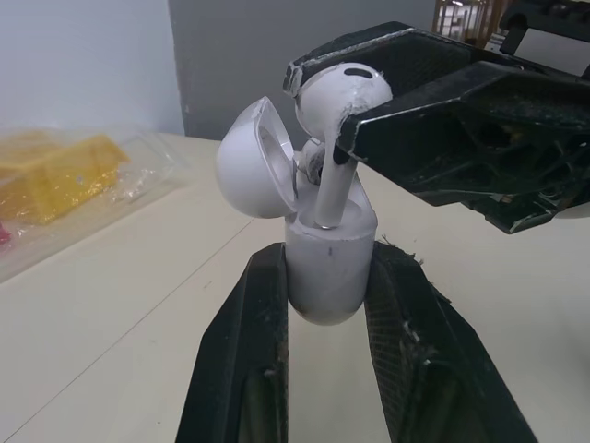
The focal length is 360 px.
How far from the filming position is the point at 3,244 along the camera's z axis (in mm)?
381

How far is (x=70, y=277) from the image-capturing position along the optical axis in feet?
1.11

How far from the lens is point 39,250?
37.7cm

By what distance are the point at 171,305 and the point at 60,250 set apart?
167mm

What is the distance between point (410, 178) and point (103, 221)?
439mm

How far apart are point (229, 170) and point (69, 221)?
44.3 centimetres

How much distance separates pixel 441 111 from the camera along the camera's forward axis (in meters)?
0.06

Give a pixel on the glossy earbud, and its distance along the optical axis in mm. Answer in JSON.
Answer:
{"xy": [336, 87], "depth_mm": 70}

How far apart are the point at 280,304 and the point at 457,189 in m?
0.04

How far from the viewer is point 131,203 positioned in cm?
46.8

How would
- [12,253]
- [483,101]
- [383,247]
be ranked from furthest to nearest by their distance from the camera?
[12,253] > [383,247] > [483,101]

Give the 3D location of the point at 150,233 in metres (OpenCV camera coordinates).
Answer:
(-0.163, 0.014, 0.406)

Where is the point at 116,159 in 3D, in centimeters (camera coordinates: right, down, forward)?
(-24.2, -8.4, 48.5)

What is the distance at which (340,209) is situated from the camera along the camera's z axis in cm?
7.4

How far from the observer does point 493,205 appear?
3.79 inches

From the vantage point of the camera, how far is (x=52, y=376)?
0.790 ft

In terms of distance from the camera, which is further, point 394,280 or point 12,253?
point 12,253

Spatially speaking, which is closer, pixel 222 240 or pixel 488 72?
pixel 488 72
